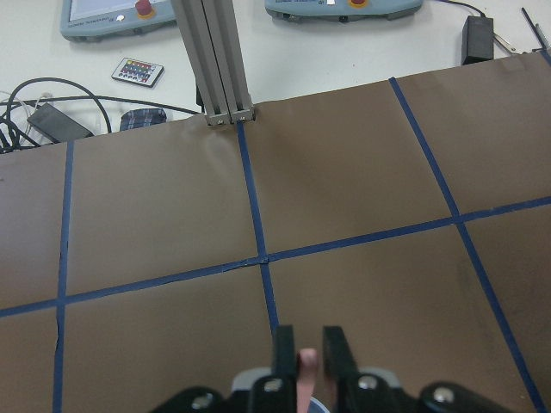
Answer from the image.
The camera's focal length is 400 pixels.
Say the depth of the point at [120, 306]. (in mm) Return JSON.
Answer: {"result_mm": 464}
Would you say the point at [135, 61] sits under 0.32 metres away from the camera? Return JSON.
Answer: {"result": false}
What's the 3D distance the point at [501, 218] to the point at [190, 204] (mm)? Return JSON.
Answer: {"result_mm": 386}
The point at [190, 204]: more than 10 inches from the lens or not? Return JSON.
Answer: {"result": true}
